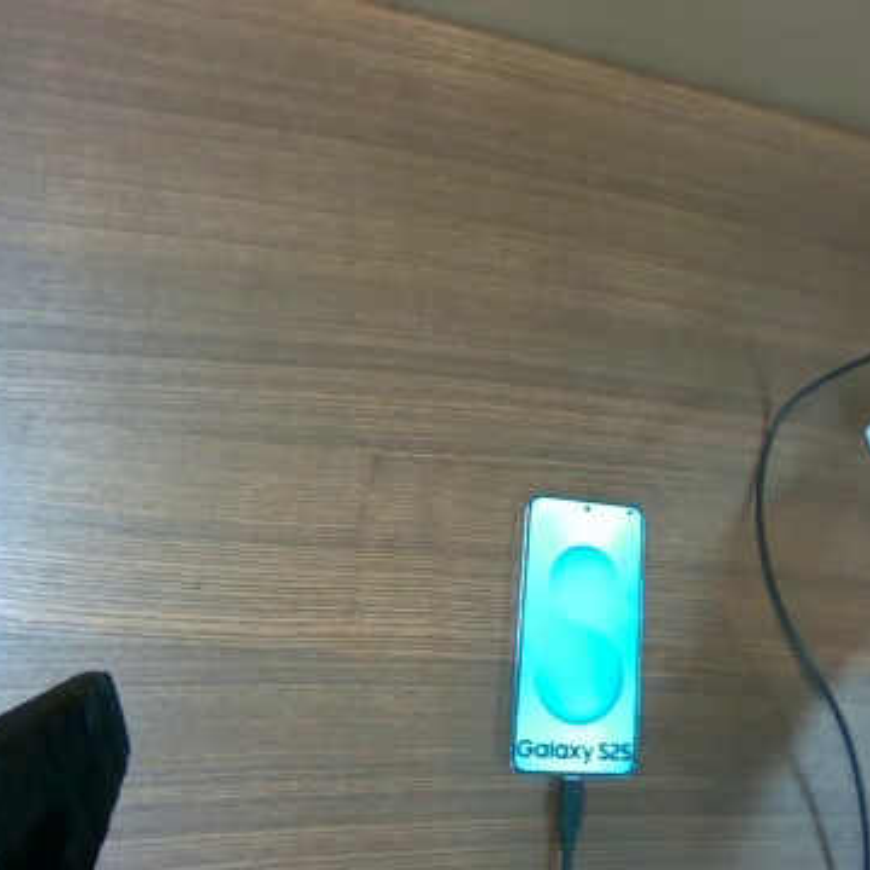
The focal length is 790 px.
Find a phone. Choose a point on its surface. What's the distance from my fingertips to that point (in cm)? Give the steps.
Where the fingertips would meet: at (504, 714), depth ≈ 9.5 cm
Phone: at (583, 557), depth ≈ 43.5 cm
Ahead = object depth - fingertip depth = 43.5 - 9.5 = 34.0 cm
Right of the fingertips ≈ 4.1 cm
Down from the fingertips ≈ 3.3 cm
Straight-line distance = √(ahead² + right² + down²) = √(34.0² + 4.1² + 3.3²) = 34.4 cm
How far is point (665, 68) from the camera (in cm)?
53.8
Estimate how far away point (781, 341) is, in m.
0.52
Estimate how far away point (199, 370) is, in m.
0.41
